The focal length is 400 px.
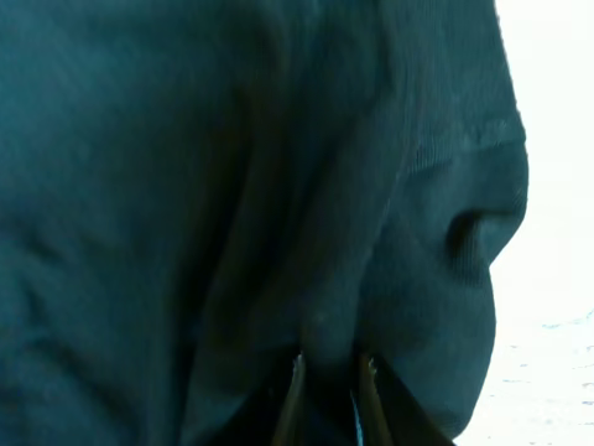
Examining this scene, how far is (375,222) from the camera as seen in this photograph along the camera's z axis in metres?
0.12

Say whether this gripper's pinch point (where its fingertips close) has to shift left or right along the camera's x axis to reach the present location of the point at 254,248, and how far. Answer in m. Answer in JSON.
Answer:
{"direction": "left", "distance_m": 0.021}

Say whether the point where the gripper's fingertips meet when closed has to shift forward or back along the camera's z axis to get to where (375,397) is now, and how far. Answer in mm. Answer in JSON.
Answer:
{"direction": "back", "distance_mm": 28}

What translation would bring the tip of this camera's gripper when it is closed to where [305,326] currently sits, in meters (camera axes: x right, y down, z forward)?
(-0.006, -0.004, 0.021)

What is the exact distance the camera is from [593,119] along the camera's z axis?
12.5cm

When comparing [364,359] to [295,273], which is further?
[295,273]

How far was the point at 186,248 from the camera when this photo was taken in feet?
0.44

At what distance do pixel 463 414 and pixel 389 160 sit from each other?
0.299 ft

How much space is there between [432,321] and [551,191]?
0.06 meters

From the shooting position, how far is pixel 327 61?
0.400 ft

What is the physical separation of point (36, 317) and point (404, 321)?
12.2 cm

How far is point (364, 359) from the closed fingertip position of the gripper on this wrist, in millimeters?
16

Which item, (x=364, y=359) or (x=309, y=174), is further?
(x=309, y=174)

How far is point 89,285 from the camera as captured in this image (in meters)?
0.14

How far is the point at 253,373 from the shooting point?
12.1 cm

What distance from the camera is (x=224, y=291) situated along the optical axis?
0.432 feet

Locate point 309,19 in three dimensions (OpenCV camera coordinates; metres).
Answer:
(0.004, -0.062, 0.122)

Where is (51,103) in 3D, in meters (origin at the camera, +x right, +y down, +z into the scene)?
(-0.076, -0.037, 0.133)

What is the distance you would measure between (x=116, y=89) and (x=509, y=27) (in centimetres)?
12.9

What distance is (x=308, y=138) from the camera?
4.90 inches

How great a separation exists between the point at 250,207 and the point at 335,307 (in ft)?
0.14

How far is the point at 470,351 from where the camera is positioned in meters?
0.13

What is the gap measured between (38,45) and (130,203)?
5.4 cm

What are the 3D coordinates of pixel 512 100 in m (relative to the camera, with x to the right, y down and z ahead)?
(0.071, -0.040, 0.125)

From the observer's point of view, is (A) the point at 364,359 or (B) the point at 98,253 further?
(B) the point at 98,253
